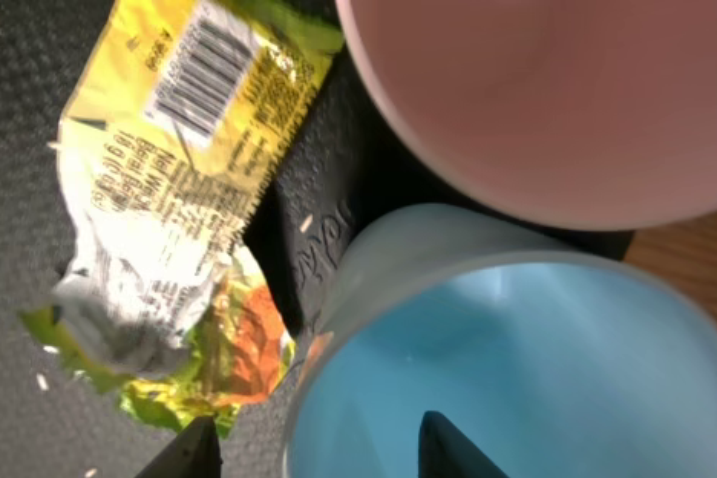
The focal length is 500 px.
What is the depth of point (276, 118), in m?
0.129
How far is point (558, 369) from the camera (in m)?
0.127
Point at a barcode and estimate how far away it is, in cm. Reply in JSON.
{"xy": [202, 78], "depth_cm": 12.1}
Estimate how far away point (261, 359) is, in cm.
15.2
